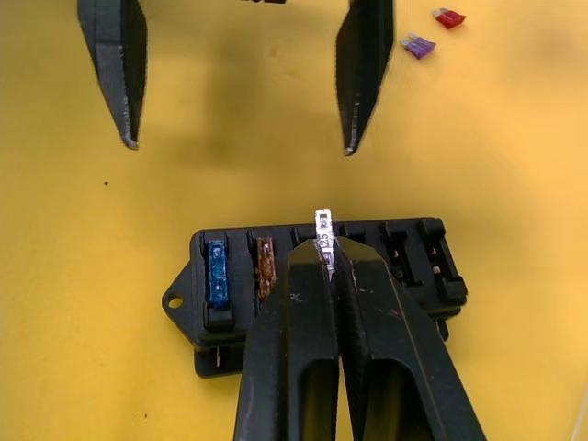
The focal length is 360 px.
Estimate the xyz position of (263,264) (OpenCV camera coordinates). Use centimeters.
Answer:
(-1.0, 1.5, 11.7)

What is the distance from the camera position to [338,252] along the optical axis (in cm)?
9.0

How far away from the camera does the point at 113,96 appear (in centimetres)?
10.9

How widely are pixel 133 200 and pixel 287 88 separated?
0.326 ft

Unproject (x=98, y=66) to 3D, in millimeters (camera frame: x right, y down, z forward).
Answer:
(-57, -45, 106)

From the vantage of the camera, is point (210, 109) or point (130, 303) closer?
point (130, 303)

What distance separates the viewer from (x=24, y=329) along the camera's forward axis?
11.5 centimetres

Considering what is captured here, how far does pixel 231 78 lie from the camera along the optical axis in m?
0.188

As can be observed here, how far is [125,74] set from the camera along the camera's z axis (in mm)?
109

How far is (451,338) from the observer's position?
0.468ft

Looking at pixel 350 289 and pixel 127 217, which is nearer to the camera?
pixel 350 289

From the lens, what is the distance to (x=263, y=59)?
0.200 m

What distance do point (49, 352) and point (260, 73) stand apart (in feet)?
0.514

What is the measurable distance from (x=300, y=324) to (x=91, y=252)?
0.101 m

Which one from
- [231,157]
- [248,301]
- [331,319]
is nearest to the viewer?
[331,319]

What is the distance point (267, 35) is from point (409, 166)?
114mm

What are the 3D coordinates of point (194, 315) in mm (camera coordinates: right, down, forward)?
(-29, 29, 108)

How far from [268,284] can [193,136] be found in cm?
8.6

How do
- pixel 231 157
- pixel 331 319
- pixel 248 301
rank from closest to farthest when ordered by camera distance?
pixel 331 319 → pixel 248 301 → pixel 231 157

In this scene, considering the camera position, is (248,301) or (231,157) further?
(231,157)

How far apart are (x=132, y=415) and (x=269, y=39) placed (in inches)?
7.72

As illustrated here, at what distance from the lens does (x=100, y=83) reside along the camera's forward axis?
4.22 inches

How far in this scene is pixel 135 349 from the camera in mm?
118
